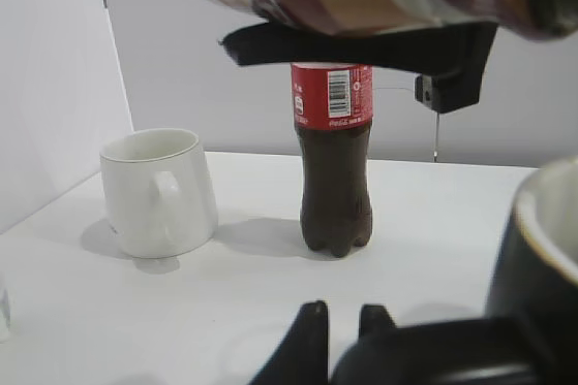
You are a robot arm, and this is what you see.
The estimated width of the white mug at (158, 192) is 3.4in.
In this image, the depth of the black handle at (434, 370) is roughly 2.7in.
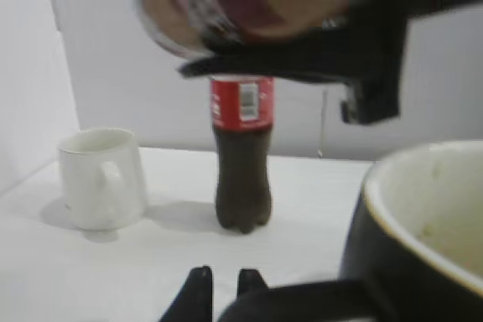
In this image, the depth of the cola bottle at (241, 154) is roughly 15.8in.
